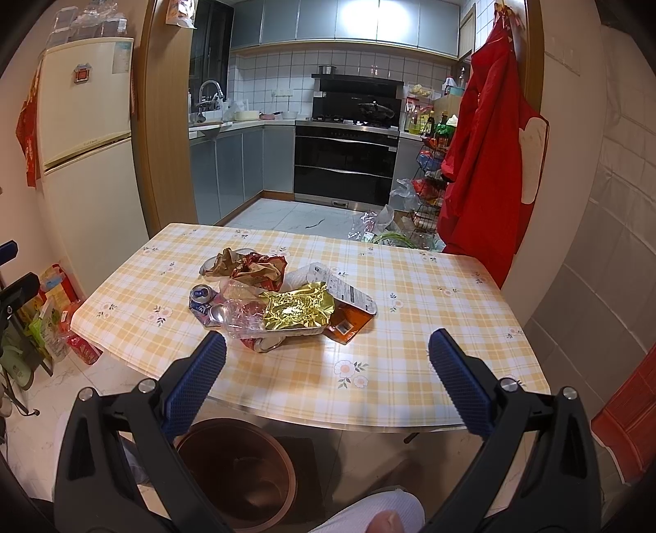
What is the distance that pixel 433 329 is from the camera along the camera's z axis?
52.7 centimetres

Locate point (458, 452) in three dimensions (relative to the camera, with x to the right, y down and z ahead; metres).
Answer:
(0.478, 0.697, 0.635)

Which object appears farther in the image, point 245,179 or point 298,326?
point 245,179

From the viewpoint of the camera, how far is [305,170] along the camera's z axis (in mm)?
2219

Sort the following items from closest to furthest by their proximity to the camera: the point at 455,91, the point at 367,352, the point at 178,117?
the point at 367,352 < the point at 178,117 < the point at 455,91

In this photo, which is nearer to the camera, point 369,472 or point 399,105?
point 369,472

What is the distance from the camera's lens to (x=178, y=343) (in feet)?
1.429

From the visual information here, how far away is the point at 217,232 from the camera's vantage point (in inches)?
32.48

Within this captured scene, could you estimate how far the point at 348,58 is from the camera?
1965 millimetres

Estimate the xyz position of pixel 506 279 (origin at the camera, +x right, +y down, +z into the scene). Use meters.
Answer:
(0.624, 0.057, 0.725)

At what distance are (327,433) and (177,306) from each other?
64.1 centimetres

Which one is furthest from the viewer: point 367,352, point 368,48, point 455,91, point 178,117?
point 368,48

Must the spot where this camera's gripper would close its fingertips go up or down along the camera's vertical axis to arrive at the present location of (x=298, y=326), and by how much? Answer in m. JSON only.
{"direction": "down", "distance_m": 0.069}

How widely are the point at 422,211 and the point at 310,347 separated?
4.729 feet

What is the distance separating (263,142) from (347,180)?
87.3 cm

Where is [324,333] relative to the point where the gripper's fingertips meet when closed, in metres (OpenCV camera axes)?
(-0.010, 0.108, 0.375)

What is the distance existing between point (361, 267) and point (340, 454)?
62.9 cm

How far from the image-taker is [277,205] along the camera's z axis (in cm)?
231.5

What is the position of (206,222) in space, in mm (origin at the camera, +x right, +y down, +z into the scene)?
(-857, -283, 1613)

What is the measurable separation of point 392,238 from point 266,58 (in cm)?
247.2

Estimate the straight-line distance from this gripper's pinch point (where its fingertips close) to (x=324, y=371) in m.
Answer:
0.339

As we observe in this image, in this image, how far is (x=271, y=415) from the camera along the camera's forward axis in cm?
34.9

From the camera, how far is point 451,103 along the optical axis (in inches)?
53.99

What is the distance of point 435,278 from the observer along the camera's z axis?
0.691 m

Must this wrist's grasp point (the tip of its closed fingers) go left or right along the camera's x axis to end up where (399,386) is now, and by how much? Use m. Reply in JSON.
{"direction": "right", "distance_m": 0.127}

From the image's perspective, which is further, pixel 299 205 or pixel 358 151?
pixel 299 205

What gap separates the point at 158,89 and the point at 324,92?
1830 millimetres
